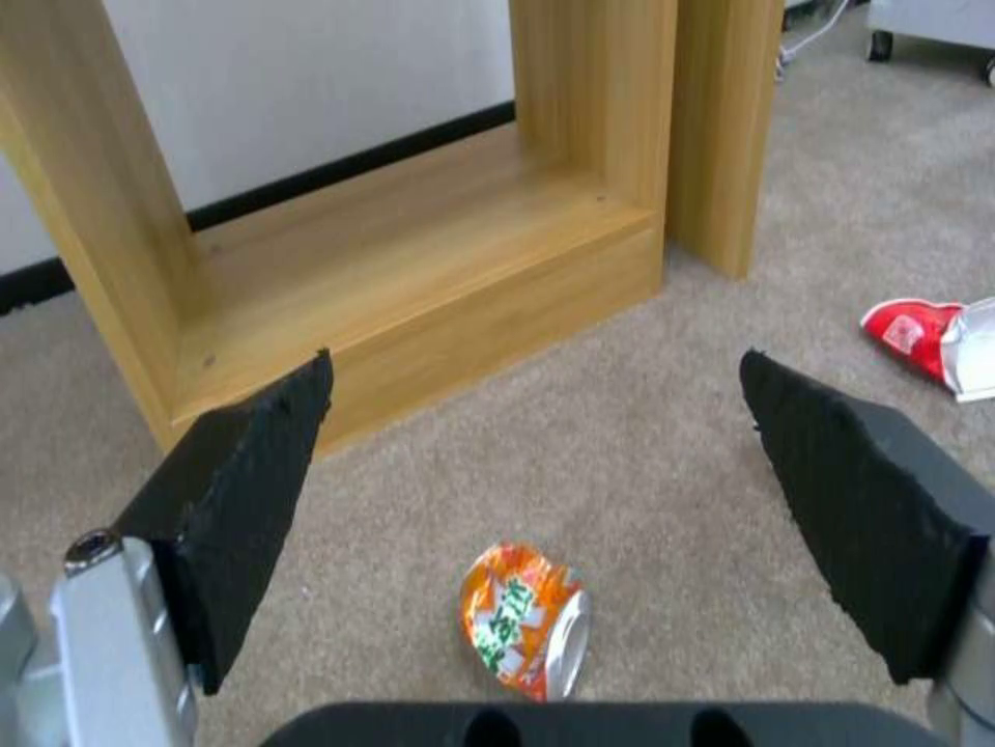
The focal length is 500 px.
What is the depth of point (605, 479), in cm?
47.3
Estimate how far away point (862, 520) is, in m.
0.09
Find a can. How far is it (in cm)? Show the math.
Location: (527, 620)
Endpoints: (460, 596), (588, 644)
Span in pixels = √((588 - 460)² + (644 - 596)²) = 137 px
Physical span ≈ 9.6 cm
Distance = focal length · physical span / span in pixels = 500 · 9.6 / 137 = 35.0 cm
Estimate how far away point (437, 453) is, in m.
0.52
